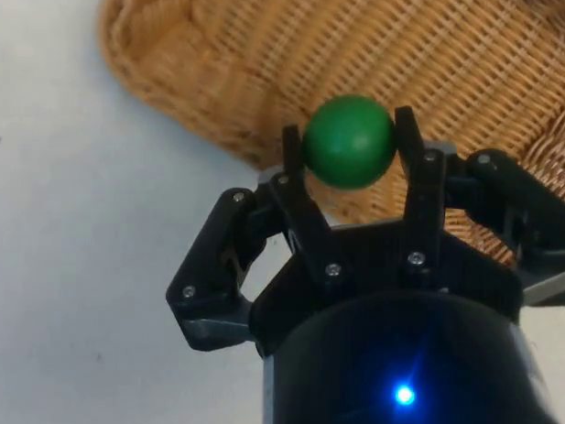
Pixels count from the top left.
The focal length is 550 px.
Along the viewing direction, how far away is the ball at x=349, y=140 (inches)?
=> 8.1
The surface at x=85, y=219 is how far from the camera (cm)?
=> 39.1
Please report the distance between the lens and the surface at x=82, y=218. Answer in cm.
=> 39.1
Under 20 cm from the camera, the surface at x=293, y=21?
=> no
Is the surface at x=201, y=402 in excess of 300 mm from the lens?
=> yes
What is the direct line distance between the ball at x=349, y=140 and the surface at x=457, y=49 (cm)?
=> 17.6
